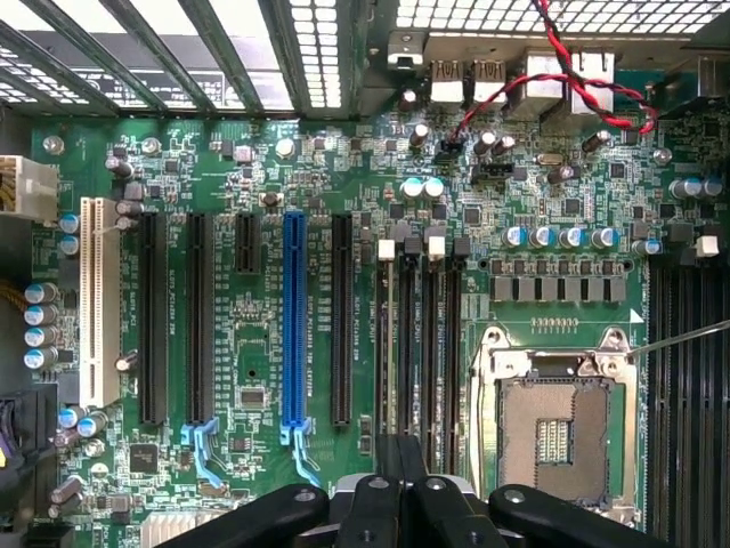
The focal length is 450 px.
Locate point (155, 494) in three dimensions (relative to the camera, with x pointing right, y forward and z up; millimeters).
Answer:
(-93, 198, -96)

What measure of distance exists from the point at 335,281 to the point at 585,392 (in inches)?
4.87

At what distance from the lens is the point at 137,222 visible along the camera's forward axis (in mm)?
191

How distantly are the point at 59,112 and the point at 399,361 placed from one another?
0.601ft

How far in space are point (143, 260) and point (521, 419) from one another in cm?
18.0

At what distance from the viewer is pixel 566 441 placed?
203mm

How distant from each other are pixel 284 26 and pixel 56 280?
15.1cm

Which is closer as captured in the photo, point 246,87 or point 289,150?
point 246,87

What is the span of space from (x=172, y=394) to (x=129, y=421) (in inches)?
0.91

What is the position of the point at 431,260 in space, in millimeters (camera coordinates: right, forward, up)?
(28, 190, 8)

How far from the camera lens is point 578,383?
7.96 inches

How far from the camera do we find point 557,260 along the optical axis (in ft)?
0.666

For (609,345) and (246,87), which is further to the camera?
(609,345)

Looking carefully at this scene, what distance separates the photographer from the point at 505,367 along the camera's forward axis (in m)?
0.201

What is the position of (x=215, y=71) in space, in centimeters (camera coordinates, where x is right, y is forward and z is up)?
(-6.3, 18.7, 8.7)

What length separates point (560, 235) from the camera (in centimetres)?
20.2

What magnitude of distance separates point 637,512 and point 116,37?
0.279m

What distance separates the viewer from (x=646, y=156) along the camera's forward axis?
0.204 m

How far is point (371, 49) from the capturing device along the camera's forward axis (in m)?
0.177

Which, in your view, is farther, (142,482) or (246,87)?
(142,482)

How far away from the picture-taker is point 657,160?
203 millimetres
